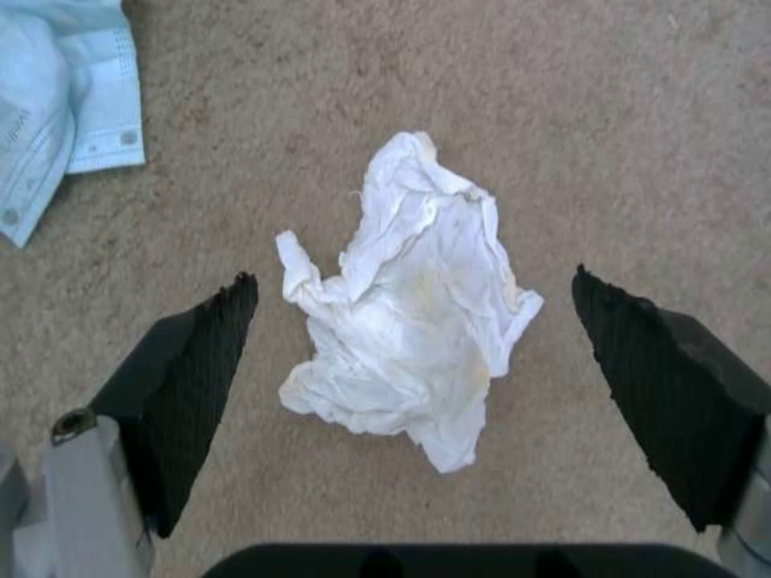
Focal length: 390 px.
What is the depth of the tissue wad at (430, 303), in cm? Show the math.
Physical size ≈ 11.8 cm
Endpoints: (277, 236), (517, 341)
Size in the image = √((517 - 277)² + (341 - 236)²) = 262 px
Depth = focal length · physical size / size in the image = 390 · 11.8 / 262 = 17.6 cm
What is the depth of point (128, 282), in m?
0.189
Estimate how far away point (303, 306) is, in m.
0.174
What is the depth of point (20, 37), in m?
0.179
